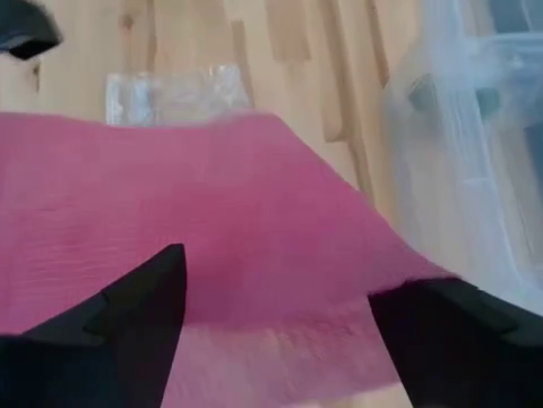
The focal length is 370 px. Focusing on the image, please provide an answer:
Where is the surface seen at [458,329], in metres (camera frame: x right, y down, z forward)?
(0.034, 0.023, 0.069)

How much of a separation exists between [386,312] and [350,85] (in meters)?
0.37

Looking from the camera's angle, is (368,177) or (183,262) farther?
(368,177)

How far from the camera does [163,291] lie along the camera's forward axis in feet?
0.26

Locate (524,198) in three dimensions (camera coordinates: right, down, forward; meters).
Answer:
(0.268, -0.005, 0.406)

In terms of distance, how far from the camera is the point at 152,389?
0.07m

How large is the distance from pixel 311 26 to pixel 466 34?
20.3cm

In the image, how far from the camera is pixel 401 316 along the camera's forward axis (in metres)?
0.09

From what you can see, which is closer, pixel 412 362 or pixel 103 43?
pixel 412 362

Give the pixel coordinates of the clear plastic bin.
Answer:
(516, 149)

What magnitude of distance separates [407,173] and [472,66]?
0.474 feet

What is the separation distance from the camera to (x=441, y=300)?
0.240ft

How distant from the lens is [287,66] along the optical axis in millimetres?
417

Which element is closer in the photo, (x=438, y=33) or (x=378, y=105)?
(x=438, y=33)

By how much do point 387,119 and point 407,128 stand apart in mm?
24

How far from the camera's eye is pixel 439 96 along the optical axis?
275 millimetres

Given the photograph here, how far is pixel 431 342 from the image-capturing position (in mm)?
77

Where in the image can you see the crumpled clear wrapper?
(171, 93)

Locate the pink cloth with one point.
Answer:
(110, 215)

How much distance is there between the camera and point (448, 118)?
265 millimetres
